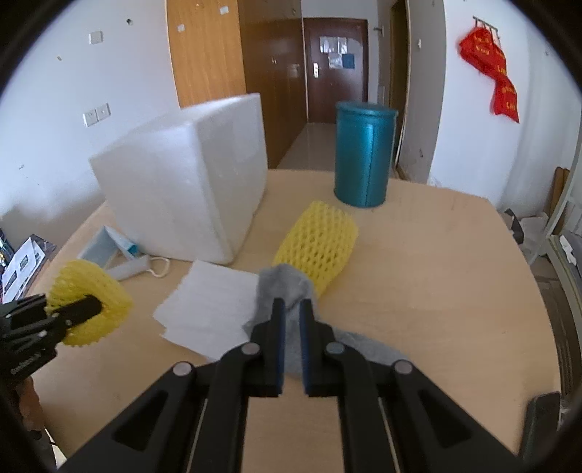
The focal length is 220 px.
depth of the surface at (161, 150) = 150 millimeters
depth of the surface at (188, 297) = 218 millimeters
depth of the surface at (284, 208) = 324 millimeters
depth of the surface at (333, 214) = 222 millimeters
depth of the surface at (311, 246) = 204 millimeters
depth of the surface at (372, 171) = 277 millimeters
